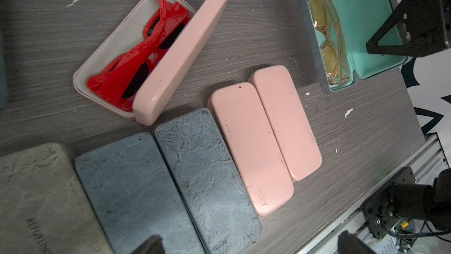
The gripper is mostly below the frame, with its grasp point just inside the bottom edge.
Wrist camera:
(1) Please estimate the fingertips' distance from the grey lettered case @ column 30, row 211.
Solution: 0.172 m.
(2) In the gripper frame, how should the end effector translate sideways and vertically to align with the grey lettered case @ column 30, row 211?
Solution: Left: 0.166 m, down: 0.020 m.
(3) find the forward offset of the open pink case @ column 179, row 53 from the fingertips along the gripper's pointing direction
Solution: 0.118 m.
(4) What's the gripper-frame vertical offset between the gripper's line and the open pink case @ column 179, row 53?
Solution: Up: 0.078 m.
